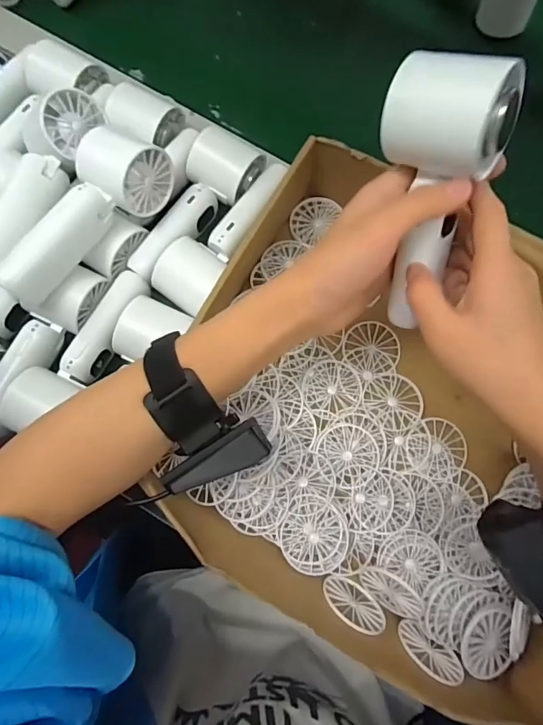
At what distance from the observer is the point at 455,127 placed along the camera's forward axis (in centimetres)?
21.8

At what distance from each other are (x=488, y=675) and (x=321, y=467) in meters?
0.192

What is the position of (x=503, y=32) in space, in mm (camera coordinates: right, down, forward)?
(249, -354, 487)

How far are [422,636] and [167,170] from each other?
412mm

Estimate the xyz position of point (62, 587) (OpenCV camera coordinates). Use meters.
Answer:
(-0.103, 0.110, 0.222)

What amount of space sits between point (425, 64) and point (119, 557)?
1.676ft

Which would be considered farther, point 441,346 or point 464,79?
point 441,346

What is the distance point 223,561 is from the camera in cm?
33.0

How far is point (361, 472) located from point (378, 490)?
0.77 inches

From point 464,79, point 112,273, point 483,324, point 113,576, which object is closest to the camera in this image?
point 464,79

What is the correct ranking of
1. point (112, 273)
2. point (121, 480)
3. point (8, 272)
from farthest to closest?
point (112, 273) → point (8, 272) → point (121, 480)

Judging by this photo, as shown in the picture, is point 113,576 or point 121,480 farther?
point 113,576

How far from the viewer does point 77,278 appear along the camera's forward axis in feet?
1.201

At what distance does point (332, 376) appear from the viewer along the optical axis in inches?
15.42

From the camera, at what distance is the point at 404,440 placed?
38.0cm

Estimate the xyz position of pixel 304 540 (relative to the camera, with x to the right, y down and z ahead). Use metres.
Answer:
(0.025, 0.136, 0.346)

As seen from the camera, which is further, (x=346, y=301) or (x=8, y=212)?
(x=8, y=212)

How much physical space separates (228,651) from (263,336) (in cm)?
28.7

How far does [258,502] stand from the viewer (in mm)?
353

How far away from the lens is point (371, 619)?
12.90 inches

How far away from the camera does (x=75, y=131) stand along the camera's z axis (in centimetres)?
35.7

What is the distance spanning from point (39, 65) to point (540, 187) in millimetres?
615

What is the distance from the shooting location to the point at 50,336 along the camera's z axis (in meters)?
0.371
